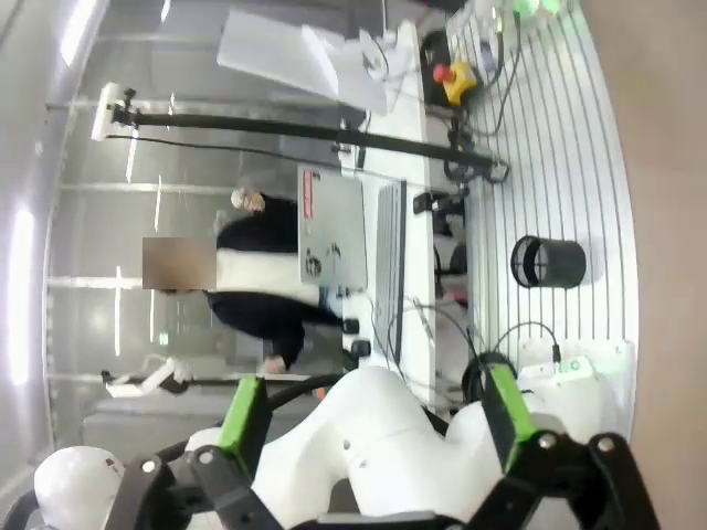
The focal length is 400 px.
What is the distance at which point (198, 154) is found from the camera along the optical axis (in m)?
2.341

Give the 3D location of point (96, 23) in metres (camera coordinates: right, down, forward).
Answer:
(-1.940, -1.836, 2.089)

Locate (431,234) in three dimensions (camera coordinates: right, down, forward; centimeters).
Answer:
(15.1, -7.7, 81.7)

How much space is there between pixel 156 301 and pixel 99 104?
1.993 m

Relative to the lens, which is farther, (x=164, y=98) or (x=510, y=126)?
(x=164, y=98)

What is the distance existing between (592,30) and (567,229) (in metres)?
0.323

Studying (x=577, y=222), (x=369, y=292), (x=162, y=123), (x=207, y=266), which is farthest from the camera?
(x=207, y=266)

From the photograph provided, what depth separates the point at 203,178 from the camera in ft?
7.675

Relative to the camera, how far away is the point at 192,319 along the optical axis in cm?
222.7

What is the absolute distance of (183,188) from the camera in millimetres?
2290

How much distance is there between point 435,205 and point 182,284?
3.891 feet

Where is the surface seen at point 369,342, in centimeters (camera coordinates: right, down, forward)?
(2.9, 19.3, 107.0)

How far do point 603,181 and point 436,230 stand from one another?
1.383ft

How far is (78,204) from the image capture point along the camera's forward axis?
202.3 cm

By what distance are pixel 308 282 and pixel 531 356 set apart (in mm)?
582

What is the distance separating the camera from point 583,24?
1.665 feet

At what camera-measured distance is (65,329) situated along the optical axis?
76.00 inches

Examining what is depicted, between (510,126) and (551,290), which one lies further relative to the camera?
(510,126)

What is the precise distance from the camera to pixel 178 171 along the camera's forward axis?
2282 mm

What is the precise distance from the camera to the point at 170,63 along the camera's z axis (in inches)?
92.08

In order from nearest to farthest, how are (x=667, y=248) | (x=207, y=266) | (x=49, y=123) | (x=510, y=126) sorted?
(x=667, y=248) → (x=510, y=126) → (x=207, y=266) → (x=49, y=123)

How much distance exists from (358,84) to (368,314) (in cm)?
59.7

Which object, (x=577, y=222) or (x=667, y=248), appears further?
(x=577, y=222)
